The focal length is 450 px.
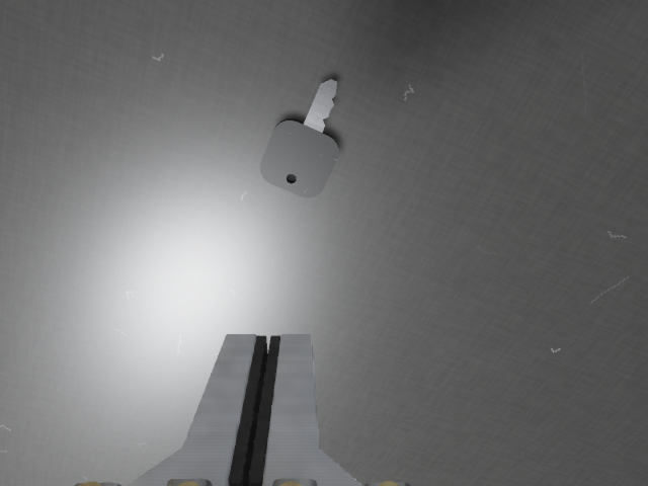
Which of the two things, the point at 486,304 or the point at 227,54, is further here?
the point at 486,304

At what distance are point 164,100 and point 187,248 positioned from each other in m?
0.06

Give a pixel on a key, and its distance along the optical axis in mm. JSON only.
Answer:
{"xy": [303, 149], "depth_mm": 172}

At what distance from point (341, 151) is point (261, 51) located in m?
0.05

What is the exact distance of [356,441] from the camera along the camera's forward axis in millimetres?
251

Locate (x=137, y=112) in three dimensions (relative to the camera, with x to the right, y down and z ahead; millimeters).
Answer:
(-70, -49, 169)

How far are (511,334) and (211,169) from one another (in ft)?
0.52

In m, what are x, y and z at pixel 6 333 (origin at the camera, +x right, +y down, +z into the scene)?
(-0.153, 0.044, 0.216)

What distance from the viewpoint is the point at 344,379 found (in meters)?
0.23

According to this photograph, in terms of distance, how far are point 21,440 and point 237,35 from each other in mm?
247

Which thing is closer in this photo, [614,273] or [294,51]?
[294,51]

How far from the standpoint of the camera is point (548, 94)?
166 millimetres

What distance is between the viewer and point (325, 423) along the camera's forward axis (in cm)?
24.4

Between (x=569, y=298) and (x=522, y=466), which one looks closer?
(x=569, y=298)

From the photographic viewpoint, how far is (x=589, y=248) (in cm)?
19.5

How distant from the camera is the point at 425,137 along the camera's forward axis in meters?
0.17

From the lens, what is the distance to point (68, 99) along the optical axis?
0.546 feet

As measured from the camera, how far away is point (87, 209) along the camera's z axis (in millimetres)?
186
